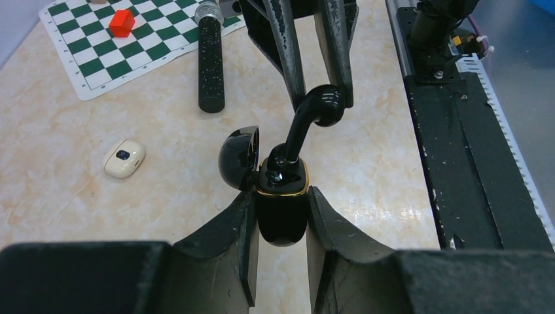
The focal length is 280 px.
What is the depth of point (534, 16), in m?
0.52
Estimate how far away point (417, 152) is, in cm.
39.0
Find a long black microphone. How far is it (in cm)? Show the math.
Pixel: (209, 17)
Opposite edges: (198, 57), (221, 56)
Apparent span = √((221 − 198)² + (57 − 56)²) = 23 px
Real span ≈ 3.7 cm
Distance = focal length × real span / apparent span = 280 × 3.7 / 23 = 45.0 cm
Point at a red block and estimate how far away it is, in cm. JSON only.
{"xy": [122, 23], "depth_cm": 52.1}
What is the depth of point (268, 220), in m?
0.11
